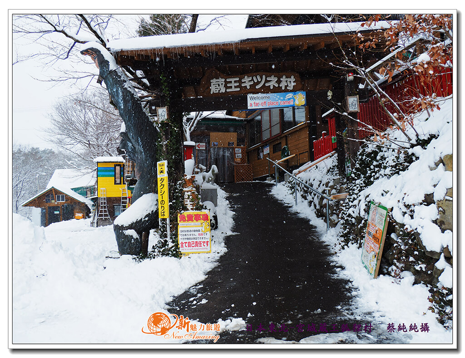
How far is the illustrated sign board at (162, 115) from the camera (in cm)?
653.5
